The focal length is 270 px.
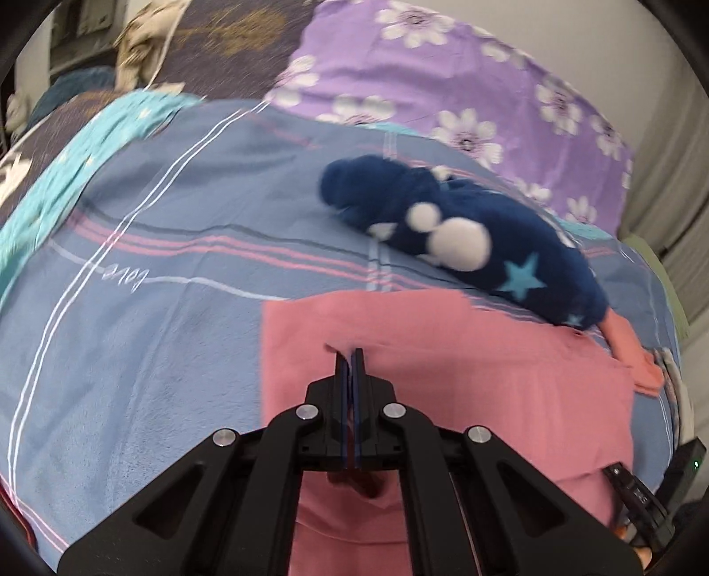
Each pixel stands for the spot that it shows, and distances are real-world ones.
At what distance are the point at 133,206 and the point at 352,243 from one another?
0.948ft

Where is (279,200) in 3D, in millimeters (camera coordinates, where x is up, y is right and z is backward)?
(104, -85, -305)

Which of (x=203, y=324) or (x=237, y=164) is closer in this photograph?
(x=203, y=324)

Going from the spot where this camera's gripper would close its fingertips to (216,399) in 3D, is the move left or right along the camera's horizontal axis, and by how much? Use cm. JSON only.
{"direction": "left", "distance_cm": 8.5}

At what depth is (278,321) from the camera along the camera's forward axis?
175mm

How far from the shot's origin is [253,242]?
0.240 metres

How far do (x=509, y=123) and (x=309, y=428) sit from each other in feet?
3.227

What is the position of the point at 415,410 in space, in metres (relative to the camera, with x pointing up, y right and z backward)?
(-0.039, 0.020, -0.078)

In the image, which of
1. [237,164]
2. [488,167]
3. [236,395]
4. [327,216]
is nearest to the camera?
[236,395]

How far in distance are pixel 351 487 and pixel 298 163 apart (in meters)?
0.409

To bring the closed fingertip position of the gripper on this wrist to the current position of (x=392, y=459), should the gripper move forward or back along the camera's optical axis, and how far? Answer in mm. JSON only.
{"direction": "back", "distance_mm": 64}

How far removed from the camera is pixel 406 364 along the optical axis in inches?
7.31

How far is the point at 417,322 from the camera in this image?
21.3 cm

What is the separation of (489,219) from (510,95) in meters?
0.783

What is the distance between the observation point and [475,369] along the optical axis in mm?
197

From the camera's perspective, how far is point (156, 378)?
0.145 metres

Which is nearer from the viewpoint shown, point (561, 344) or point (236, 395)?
point (236, 395)

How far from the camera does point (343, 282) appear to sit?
0.230 m

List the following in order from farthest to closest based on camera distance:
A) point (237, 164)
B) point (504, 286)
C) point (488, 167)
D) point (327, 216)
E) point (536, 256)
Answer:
point (488, 167) → point (237, 164) → point (327, 216) → point (504, 286) → point (536, 256)

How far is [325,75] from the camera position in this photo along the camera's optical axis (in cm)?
61.5

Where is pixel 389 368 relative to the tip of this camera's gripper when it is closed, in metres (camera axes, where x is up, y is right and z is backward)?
(-0.020, 0.027, -0.049)

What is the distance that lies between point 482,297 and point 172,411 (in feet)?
0.973

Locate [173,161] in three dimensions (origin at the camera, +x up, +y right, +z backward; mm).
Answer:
(180, -253, -297)

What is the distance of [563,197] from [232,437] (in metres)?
1.131

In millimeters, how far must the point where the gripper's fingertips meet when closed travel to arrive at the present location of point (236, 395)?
84

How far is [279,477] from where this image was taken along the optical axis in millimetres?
52

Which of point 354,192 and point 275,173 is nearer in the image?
point 354,192
